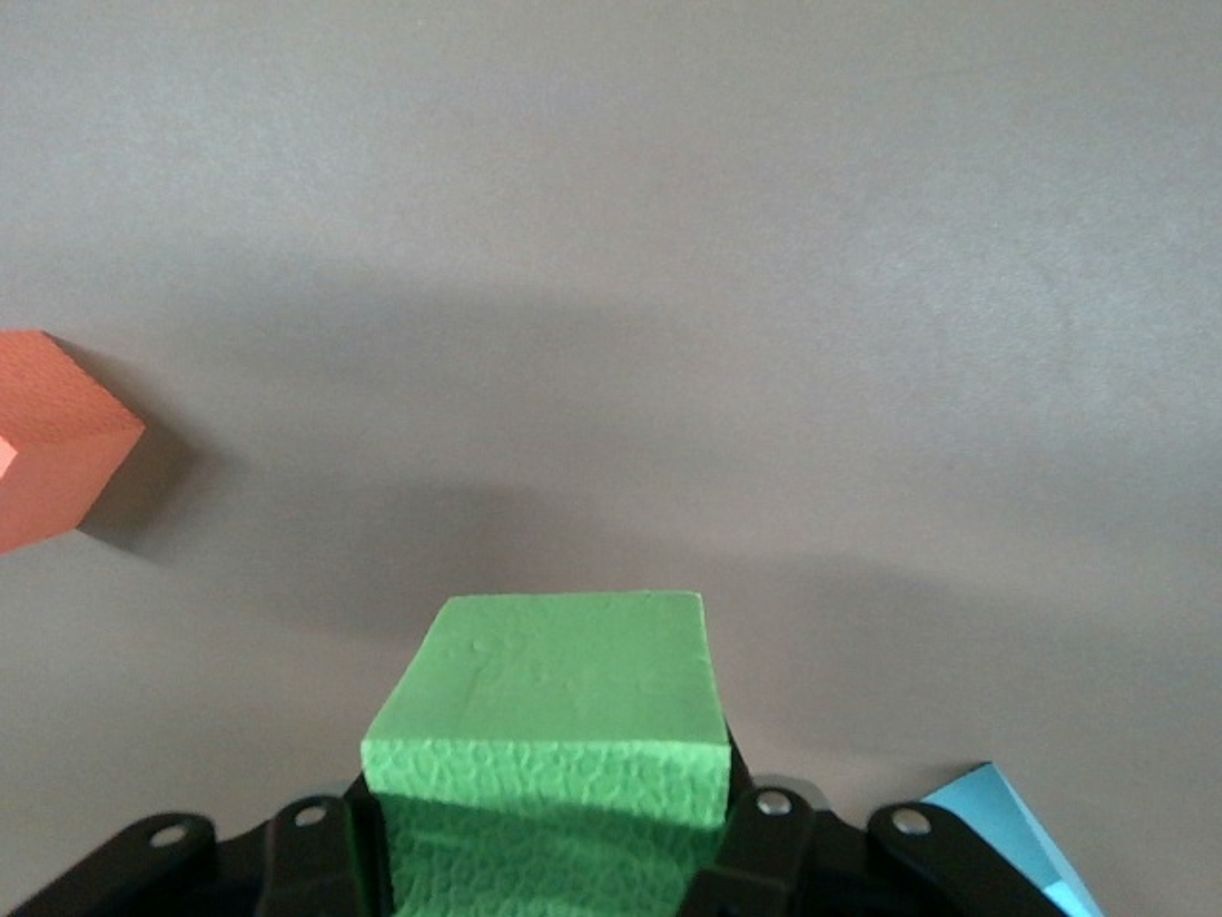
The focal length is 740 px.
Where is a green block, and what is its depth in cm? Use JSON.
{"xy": [545, 755], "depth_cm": 11.6}
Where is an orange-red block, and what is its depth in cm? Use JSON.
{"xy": [65, 430], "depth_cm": 26.9}
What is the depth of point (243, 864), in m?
0.11
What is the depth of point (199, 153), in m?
0.28
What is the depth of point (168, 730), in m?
0.33
